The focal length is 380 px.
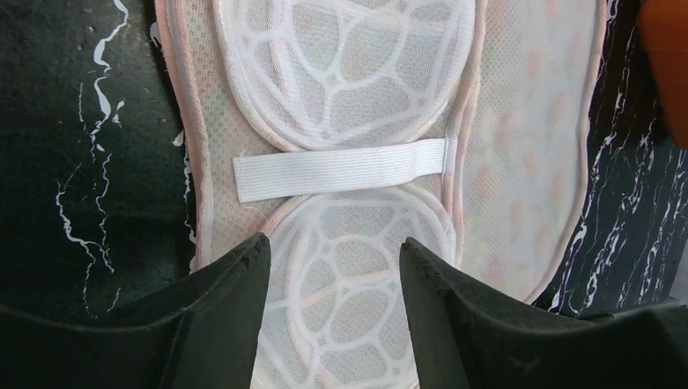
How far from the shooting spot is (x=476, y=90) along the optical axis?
0.245 meters

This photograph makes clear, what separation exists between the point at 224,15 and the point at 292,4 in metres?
0.040

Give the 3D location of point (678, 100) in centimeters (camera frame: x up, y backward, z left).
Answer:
(9.7, -39.2, -34.5)

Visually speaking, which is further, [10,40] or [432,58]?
[432,58]

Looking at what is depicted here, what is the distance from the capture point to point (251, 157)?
0.186 meters

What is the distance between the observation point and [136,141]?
16.5cm

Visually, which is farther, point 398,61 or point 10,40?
point 398,61

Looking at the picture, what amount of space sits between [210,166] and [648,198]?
53.6 centimetres

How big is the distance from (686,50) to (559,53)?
0.139 meters

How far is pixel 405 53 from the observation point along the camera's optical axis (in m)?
0.217

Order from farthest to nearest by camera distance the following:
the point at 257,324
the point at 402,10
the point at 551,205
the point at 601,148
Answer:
1. the point at 601,148
2. the point at 551,205
3. the point at 402,10
4. the point at 257,324

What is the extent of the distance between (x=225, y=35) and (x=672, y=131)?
1.679ft

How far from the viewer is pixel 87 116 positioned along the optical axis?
154 mm

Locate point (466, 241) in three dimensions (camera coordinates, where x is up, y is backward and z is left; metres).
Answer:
(-0.037, -0.299, -0.096)

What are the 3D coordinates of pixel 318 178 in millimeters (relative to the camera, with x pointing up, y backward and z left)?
(9, -202, 14)

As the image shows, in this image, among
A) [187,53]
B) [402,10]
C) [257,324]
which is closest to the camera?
[257,324]

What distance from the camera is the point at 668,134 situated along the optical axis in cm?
46.2

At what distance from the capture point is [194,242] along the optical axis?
0.189 metres

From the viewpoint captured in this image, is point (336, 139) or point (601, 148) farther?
point (601, 148)

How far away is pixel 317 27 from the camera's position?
0.635 ft

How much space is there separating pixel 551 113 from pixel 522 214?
8.9 cm

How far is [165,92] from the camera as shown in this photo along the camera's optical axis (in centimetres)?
16.8

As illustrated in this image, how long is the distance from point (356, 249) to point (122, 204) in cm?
13.0
